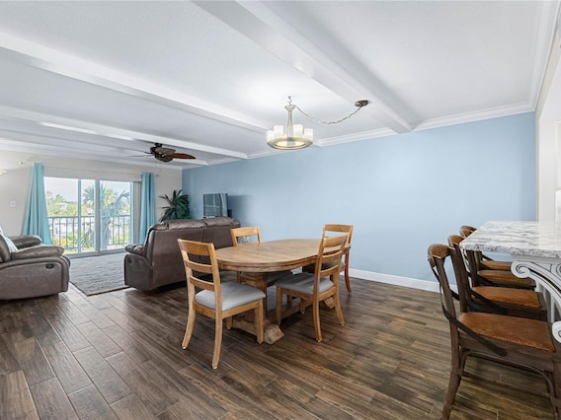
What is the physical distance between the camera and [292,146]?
3.03 metres

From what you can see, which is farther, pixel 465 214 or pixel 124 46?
pixel 465 214

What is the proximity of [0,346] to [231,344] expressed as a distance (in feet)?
6.24

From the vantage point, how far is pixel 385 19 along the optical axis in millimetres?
1758

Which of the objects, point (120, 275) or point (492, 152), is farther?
point (120, 275)

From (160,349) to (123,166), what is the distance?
5.90 metres

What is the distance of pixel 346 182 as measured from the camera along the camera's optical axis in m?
4.62

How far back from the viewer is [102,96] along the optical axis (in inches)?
116

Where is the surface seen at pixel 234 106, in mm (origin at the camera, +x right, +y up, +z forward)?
(-549, 1230, 3289)

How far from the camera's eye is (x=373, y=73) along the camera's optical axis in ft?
8.10

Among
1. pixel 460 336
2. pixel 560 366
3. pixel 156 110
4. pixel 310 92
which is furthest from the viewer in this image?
pixel 156 110

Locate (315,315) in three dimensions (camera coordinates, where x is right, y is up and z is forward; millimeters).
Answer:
(307, -933, 2437)

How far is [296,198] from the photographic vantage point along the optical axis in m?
5.29

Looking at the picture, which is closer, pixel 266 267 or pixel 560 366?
pixel 560 366

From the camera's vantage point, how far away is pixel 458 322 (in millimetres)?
1302

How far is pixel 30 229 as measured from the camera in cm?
537

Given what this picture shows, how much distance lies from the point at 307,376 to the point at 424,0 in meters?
2.48

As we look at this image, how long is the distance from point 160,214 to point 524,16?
7.69m

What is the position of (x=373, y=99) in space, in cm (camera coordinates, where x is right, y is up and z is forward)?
(93, 110, 276)

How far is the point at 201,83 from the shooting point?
2.64 meters

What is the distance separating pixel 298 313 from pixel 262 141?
311 centimetres

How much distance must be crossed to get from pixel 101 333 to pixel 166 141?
3.22 m

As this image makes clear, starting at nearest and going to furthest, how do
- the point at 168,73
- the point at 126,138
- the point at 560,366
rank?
the point at 560,366 < the point at 168,73 < the point at 126,138
